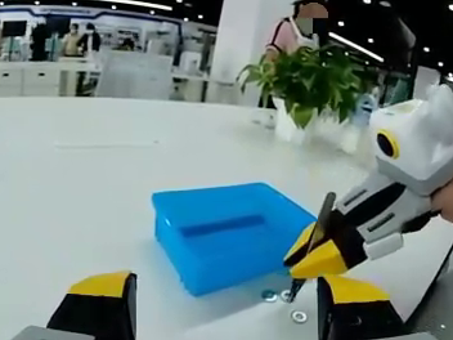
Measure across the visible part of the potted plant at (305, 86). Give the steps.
Real span ≈ 22.2 cm
Opposite edges: (290, 54), (322, 120)
Apparent span = √((322 - 290)² + (120 - 54)²) = 73 px
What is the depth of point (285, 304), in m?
0.237
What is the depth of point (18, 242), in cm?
22.5
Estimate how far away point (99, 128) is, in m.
0.662
